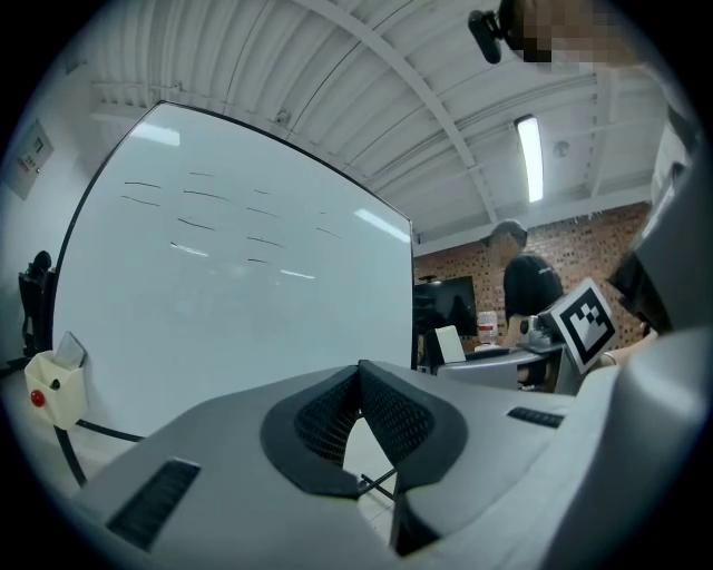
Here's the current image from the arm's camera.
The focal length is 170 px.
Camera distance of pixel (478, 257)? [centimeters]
229
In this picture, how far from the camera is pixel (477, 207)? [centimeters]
204
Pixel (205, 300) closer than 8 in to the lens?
No
